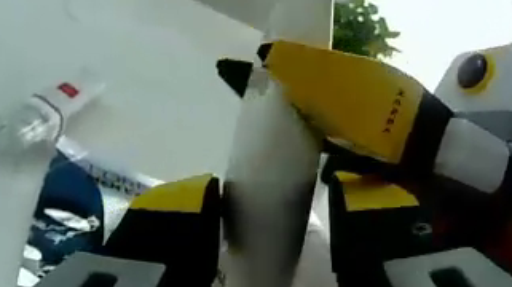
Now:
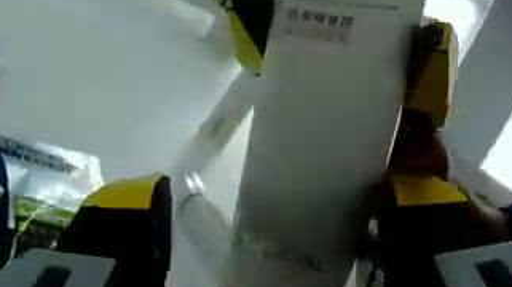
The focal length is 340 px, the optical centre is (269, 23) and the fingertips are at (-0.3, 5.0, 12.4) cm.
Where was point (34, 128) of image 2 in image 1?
[137, 160]
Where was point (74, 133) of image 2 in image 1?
[180, 166]
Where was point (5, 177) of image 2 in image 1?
[101, 210]
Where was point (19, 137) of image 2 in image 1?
[120, 169]
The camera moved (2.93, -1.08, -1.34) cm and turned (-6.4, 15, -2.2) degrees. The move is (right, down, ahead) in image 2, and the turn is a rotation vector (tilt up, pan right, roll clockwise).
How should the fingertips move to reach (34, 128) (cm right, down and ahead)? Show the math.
Same point in image 1: (137, 160)
Lens distortion: too large to triangulate
Estimated depth ≈ 21.7 cm
Right of the camera ≈ -19.0 cm
Down from the camera ≈ 8.5 cm
Offset = (right, down, depth) − fingertips = (-19.0, 8.5, 21.7) − (-0.3, 5.0, 12.4) = (-18.7, 3.5, 9.3) cm
Between the fingers? no
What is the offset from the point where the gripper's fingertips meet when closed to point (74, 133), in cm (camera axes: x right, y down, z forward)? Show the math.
Same point in image 1: (180, 166)
Lens distortion: too large to triangulate
Estimated depth ≈ 25.4 cm
Right of the camera ≈ -17.3 cm
Down from the camera ≈ 9.7 cm
Offset = (right, down, depth) − fingertips = (-17.3, 9.7, 25.4) − (-0.3, 5.0, 12.4) = (-17.0, 4.7, 13.0) cm
Between the fingers? no
